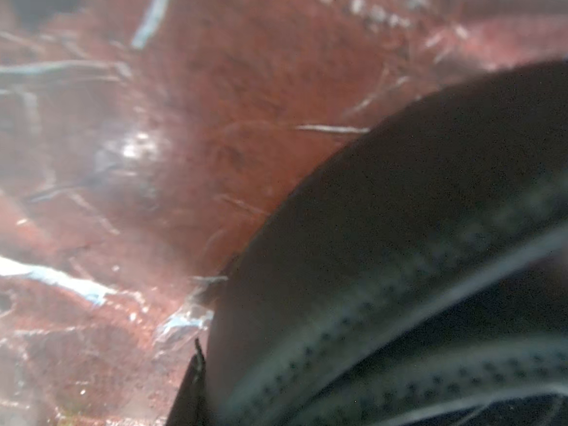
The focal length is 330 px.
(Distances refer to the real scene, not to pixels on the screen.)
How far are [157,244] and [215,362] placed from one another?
0.111ft

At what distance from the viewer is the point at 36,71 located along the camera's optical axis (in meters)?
0.059

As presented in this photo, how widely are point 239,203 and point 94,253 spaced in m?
0.046

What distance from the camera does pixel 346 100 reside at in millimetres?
72

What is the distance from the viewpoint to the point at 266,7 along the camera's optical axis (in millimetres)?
59

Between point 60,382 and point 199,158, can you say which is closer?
point 199,158

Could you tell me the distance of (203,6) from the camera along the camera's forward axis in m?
0.057

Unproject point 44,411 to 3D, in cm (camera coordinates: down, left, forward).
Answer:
(8.4, 10.9, 14.2)

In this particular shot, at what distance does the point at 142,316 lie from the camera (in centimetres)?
10.8

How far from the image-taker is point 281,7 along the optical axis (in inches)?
2.33

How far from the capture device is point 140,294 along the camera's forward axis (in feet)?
0.335

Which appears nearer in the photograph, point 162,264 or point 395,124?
point 395,124

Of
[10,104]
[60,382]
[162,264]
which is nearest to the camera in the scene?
[10,104]

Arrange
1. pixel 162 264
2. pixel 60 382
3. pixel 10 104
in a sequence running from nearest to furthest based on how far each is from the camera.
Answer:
1. pixel 10 104
2. pixel 162 264
3. pixel 60 382

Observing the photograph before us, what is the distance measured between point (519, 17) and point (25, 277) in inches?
5.41

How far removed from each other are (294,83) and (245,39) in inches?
0.52

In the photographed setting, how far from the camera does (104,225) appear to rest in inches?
3.32

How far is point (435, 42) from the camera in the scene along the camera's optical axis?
0.219 ft

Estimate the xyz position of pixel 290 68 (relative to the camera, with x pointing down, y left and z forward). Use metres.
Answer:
(-0.028, -0.001, 0.066)

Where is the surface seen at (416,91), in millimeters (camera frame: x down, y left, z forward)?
(-24, -27, 72)
